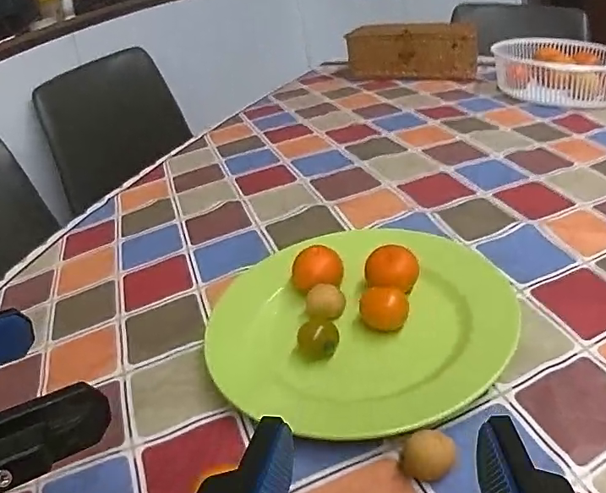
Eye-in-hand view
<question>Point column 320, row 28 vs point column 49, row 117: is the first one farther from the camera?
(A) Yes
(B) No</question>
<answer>A</answer>
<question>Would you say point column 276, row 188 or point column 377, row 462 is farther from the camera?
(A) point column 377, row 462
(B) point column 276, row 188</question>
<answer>B</answer>
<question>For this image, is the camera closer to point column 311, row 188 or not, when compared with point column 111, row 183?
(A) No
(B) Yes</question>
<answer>B</answer>
